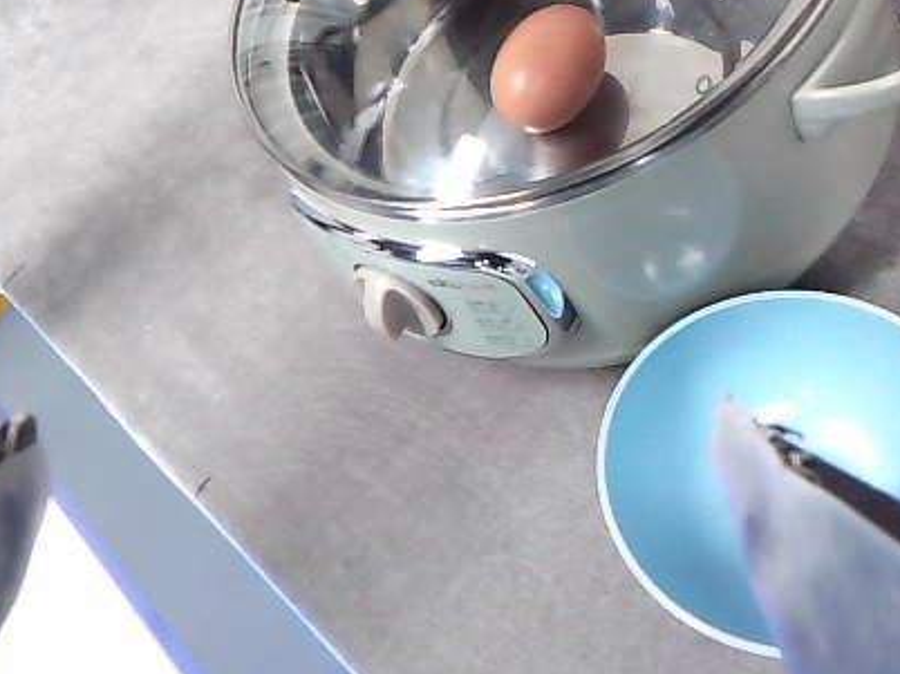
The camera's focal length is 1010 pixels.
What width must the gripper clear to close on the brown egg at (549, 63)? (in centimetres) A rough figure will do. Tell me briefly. For the brown egg at (549, 63), the width is 4 cm.
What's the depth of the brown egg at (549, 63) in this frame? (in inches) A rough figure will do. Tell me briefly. The estimated depth of the brown egg at (549, 63) from the camera is 16 in.
